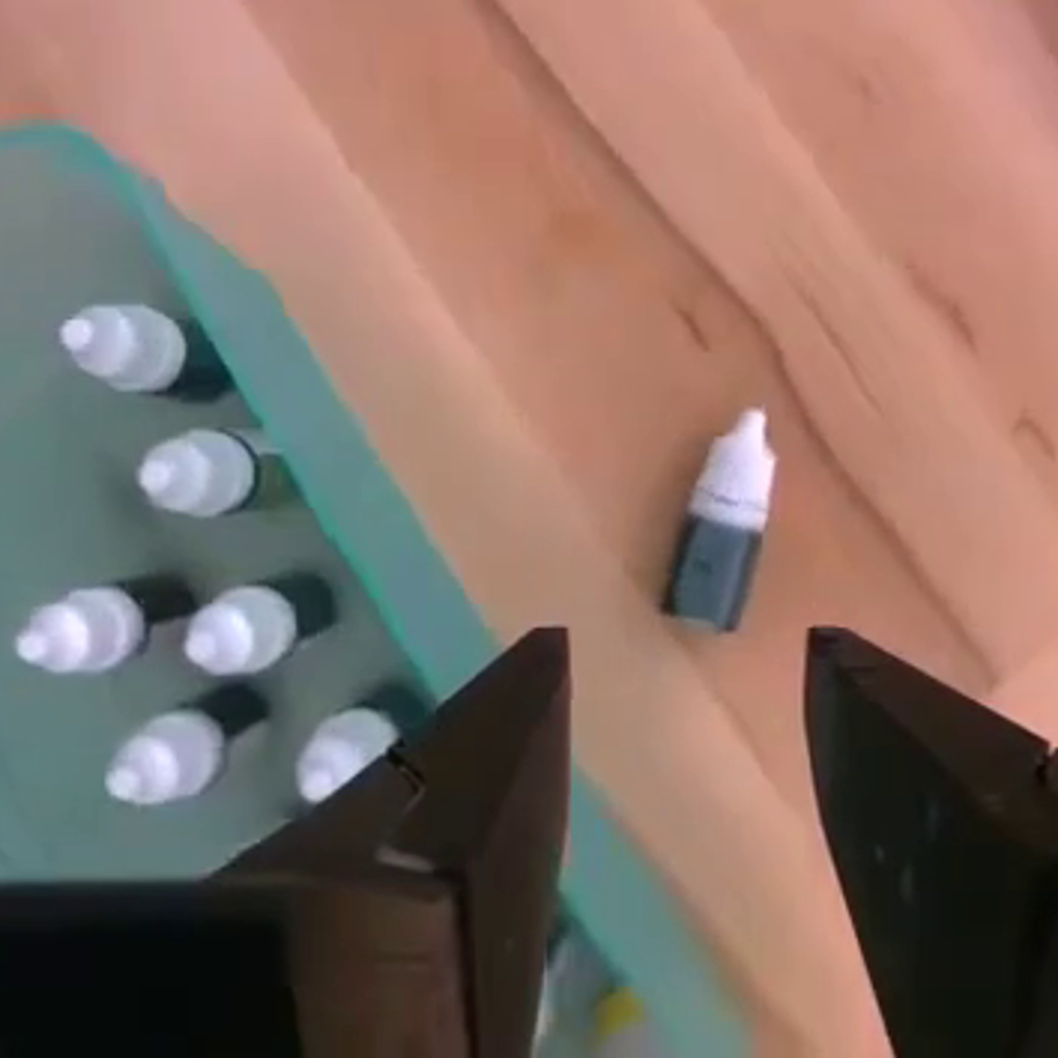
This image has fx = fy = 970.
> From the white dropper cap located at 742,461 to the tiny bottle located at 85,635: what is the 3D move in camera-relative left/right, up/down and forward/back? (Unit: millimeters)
136 left, then 36 down, then 12 back
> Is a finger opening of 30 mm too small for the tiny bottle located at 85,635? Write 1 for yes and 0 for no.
0
